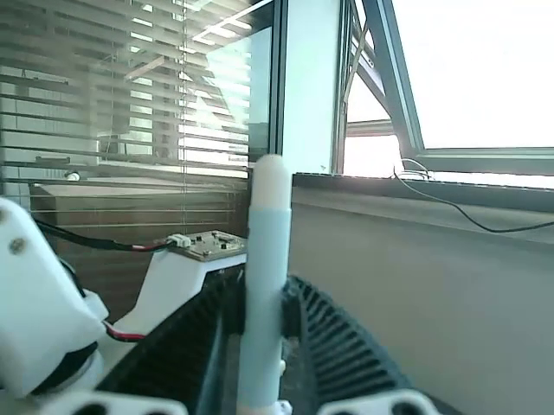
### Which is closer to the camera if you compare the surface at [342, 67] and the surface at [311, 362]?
the surface at [311, 362]

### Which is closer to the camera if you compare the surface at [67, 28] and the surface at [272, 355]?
the surface at [272, 355]

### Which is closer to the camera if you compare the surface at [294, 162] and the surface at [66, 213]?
the surface at [66, 213]

